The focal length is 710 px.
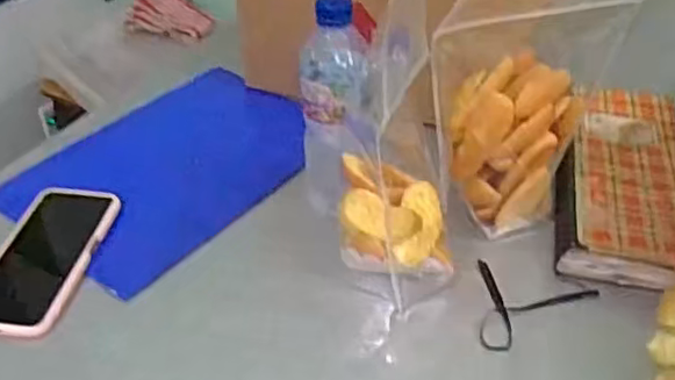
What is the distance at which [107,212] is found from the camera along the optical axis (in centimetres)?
71.3

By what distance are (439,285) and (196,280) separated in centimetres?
22.5

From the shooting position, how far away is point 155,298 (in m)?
0.649

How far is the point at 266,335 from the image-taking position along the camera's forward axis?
2.045ft

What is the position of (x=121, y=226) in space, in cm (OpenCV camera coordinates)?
(-21.9, 3.7, 73.6)

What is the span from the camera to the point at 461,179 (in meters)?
0.694

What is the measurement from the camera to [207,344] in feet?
2.007

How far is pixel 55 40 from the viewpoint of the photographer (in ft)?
4.122

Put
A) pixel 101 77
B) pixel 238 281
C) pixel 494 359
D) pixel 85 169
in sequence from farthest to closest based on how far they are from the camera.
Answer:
pixel 101 77, pixel 85 169, pixel 238 281, pixel 494 359

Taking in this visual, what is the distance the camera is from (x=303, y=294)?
65.4cm

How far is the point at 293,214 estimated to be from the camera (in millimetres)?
717

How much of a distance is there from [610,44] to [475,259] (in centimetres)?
23.2

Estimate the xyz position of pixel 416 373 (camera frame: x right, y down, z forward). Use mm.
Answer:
(65, 151, 580)

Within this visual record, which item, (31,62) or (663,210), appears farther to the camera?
(31,62)

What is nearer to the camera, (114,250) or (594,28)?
(594,28)

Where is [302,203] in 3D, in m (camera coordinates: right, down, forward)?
(-0.035, 0.014, 0.722)

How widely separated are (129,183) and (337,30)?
0.322 meters

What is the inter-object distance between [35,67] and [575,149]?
0.945m

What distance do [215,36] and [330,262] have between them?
61.8 cm

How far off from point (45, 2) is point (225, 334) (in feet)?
2.785

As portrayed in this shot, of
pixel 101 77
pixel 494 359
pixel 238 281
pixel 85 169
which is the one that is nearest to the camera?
pixel 494 359

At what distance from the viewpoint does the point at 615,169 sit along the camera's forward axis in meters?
0.726

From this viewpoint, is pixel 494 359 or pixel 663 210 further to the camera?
pixel 663 210
